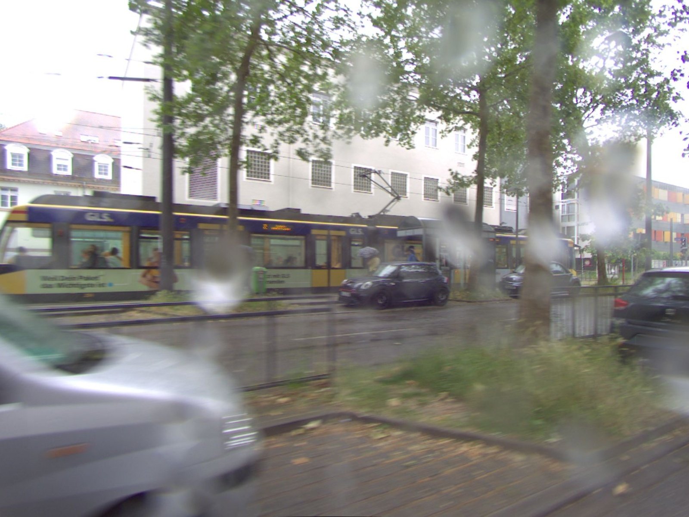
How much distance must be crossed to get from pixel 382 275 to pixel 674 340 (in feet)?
27.1

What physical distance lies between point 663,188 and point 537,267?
71.5 m

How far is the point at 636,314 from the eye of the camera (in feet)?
19.0

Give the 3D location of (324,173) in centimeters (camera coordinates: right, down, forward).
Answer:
(-121, -491, 2562)

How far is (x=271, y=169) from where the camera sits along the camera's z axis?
23.6 m

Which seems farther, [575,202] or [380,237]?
[575,202]

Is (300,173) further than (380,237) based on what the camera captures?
Yes

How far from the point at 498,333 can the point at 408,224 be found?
1142 cm

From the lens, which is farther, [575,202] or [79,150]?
[575,202]

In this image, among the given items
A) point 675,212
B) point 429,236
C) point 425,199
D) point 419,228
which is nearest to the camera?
point 419,228

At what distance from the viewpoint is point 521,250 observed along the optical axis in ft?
16.6

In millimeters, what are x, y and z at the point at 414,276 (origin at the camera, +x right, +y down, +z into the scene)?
(2233, 554, 13506)

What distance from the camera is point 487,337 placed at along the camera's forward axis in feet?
17.1

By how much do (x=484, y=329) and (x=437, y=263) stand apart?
1258 centimetres

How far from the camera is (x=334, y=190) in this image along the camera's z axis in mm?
25995

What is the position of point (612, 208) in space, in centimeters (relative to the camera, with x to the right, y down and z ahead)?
(1227, -220, 1968)

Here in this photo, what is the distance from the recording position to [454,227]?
17447mm

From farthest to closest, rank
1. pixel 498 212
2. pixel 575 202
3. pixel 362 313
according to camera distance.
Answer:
pixel 575 202, pixel 498 212, pixel 362 313

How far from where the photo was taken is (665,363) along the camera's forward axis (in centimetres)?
544

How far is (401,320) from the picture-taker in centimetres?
1010

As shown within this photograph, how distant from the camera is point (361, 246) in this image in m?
15.4

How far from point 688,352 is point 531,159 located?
292cm

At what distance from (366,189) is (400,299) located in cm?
1505
